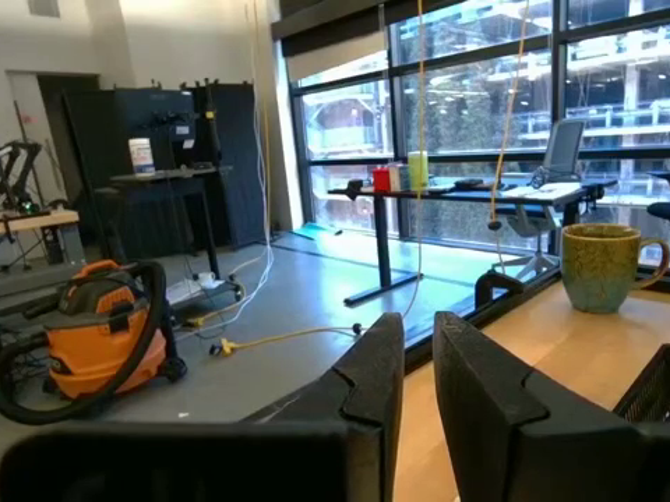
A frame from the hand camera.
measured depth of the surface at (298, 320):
2.71 m
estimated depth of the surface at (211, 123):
3.64 m
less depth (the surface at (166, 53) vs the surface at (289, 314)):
The surface at (289, 314)
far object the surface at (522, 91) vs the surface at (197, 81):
The surface at (197, 81)
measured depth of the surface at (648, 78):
2.55 m
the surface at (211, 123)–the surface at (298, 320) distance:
1.85 m
